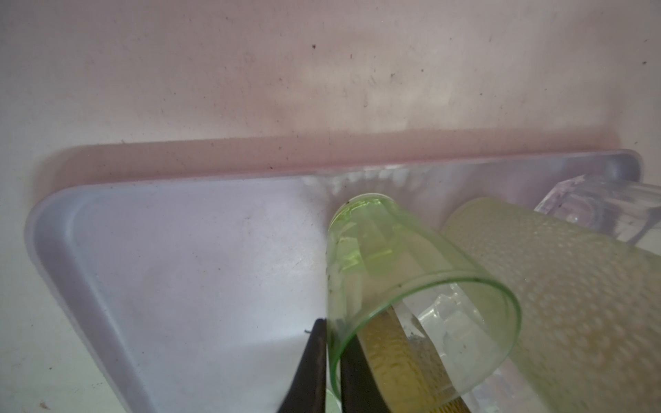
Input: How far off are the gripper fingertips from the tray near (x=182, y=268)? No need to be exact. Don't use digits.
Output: Ninety-eight millimetres
